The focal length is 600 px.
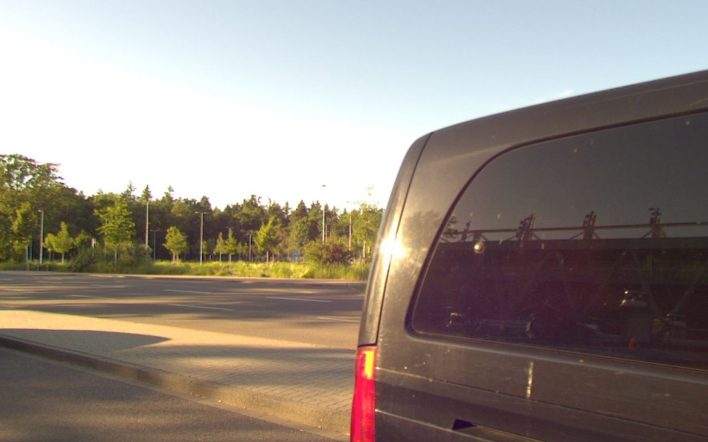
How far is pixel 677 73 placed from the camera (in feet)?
4.35

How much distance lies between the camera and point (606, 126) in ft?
4.45

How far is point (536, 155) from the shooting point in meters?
1.47

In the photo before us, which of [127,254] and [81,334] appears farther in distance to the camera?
[127,254]

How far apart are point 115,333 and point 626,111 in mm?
9654

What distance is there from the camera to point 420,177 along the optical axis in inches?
63.9

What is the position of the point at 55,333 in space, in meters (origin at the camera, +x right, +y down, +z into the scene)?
(-4.88, 1.80, 9.70)

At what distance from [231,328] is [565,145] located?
1065cm

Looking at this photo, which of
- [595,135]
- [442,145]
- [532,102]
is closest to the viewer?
[595,135]

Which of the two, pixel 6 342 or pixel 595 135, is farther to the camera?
pixel 6 342

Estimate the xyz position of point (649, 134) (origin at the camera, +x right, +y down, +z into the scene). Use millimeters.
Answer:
(629, -178, 1306)

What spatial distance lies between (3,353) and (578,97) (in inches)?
378

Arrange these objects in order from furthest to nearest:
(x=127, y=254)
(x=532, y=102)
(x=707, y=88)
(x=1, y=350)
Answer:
1. (x=127, y=254)
2. (x=1, y=350)
3. (x=532, y=102)
4. (x=707, y=88)

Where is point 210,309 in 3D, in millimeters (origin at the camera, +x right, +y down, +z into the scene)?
(-3897, 2322, 16194)

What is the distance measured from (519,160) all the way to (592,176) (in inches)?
7.4

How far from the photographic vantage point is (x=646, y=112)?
1.30m

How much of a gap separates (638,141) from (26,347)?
9.38m

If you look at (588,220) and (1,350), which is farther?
(1,350)

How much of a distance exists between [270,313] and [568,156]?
13720mm

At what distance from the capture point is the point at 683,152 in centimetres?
121

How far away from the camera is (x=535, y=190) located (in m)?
1.43

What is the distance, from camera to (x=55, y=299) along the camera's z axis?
65.6 feet

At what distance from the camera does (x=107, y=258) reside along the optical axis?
48.5 metres
